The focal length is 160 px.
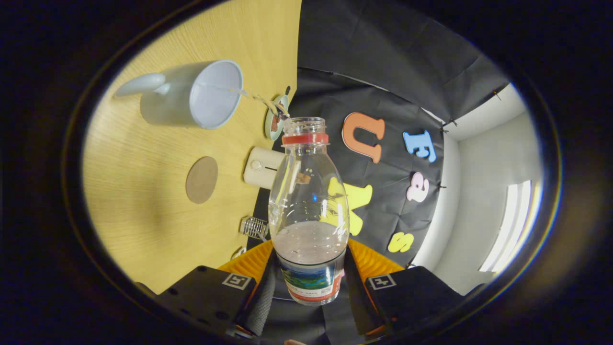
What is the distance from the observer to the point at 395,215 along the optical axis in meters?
0.967

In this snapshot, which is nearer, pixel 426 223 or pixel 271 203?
pixel 271 203

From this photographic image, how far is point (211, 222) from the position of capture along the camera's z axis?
35.3cm

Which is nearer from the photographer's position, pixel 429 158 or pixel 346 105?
pixel 346 105

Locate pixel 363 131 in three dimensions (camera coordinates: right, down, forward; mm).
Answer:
(329, -342, 915)

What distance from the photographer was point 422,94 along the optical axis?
2.746ft

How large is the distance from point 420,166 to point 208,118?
52.60 inches

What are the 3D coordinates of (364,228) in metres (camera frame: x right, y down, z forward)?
(0.337, 0.368, 0.911)

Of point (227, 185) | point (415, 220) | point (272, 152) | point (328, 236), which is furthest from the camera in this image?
point (415, 220)

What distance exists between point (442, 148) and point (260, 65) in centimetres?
163.5

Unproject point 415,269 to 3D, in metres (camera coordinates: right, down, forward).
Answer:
(0.066, 0.066, 0.065)

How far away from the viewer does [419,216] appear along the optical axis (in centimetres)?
102.9

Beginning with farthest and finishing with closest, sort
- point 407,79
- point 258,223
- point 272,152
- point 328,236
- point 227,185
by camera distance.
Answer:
1. point 407,79
2. point 258,223
3. point 272,152
4. point 227,185
5. point 328,236

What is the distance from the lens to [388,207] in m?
0.953

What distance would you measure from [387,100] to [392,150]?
1.478ft

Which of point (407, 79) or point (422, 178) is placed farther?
point (422, 178)

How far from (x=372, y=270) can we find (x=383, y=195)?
0.968 metres

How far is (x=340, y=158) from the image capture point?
87.4cm

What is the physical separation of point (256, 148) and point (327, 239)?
0.459m

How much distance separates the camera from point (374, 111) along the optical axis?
3.089 feet

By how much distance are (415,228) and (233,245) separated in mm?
1290

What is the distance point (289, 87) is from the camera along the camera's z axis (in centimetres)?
64.8

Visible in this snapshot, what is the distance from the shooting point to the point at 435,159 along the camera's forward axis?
1.079 m
